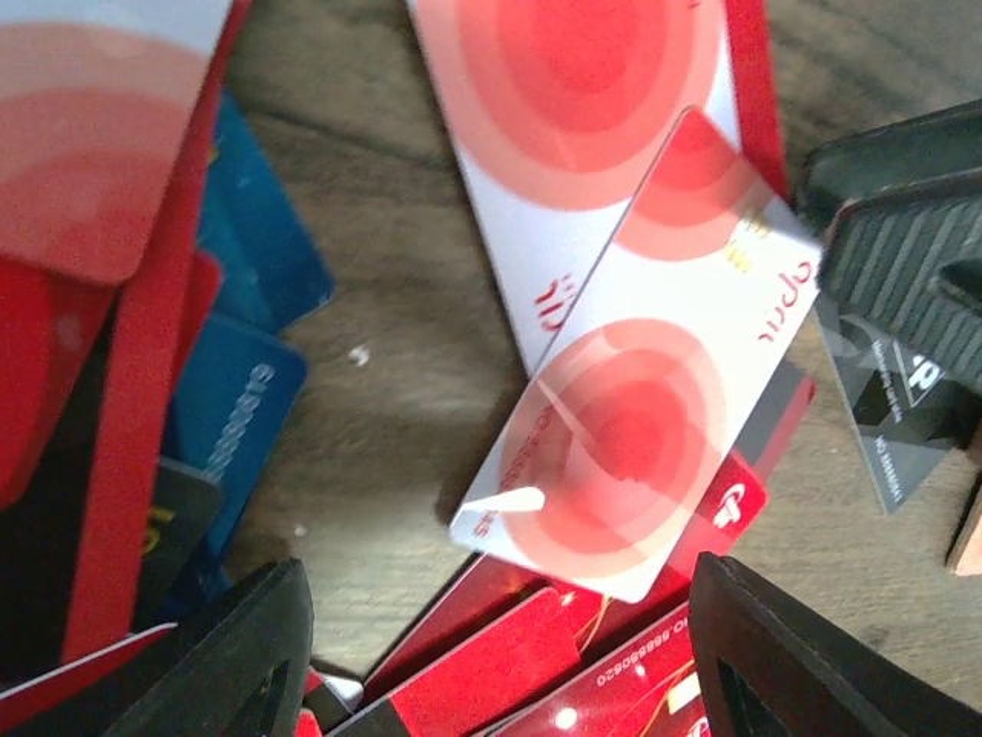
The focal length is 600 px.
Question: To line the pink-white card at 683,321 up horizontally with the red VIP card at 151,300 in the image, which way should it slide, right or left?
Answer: left

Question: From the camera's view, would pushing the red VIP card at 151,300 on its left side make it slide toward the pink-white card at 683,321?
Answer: yes

